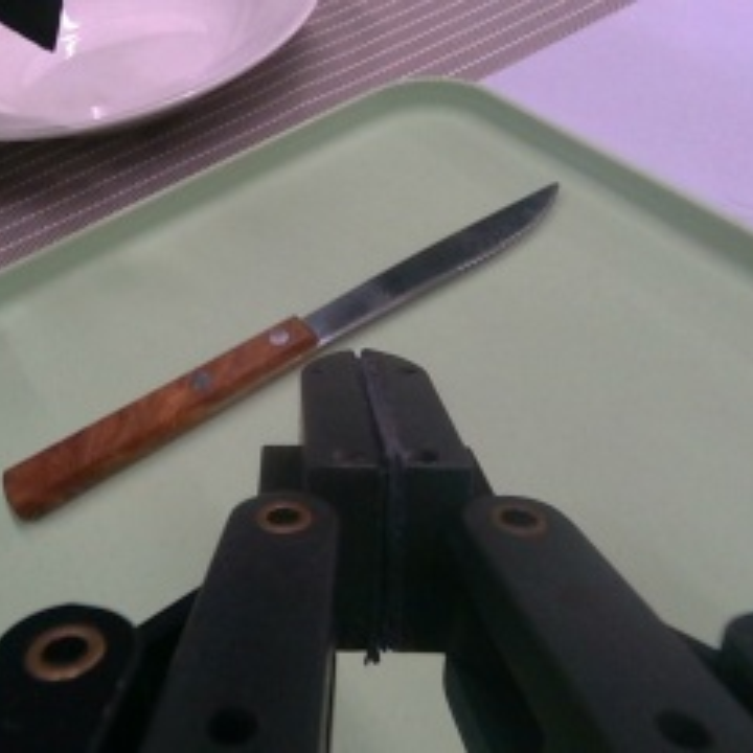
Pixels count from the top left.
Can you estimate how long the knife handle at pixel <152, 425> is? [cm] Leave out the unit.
9.6
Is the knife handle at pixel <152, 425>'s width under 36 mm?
Yep
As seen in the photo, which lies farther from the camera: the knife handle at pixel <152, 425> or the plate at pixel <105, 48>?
plate
